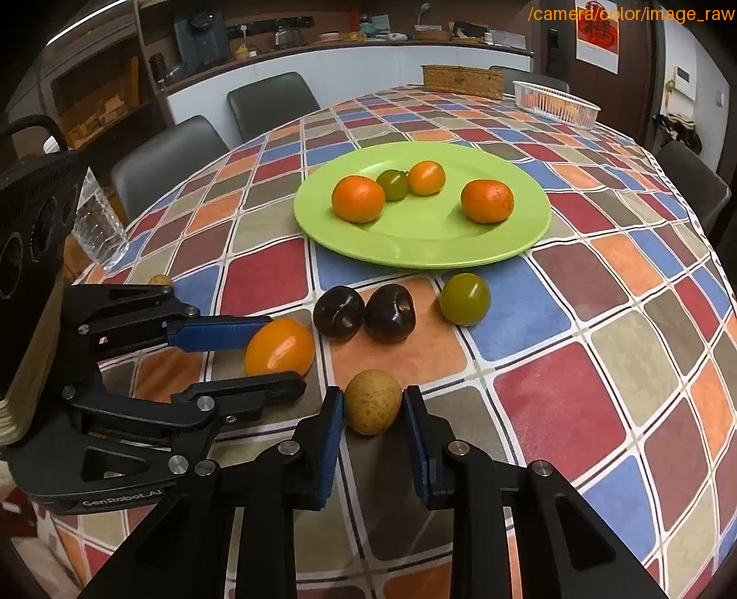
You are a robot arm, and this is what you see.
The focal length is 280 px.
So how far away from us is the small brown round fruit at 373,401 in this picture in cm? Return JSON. {"answer_cm": 11.1}
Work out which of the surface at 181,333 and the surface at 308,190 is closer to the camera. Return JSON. {"answer": "surface at 181,333"}
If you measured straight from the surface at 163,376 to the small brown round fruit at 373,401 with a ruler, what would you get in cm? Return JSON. {"answer_cm": 14.9}
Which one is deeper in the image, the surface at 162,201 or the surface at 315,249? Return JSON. {"answer": "surface at 162,201"}
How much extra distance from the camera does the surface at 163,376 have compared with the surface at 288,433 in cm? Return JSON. {"answer_cm": 2.6}
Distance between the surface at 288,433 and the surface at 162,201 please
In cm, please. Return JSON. {"answer_cm": 47.8}
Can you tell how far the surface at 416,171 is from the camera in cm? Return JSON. {"answer_cm": 21.7}
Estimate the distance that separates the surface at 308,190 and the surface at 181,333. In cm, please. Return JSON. {"answer_cm": 17.3}
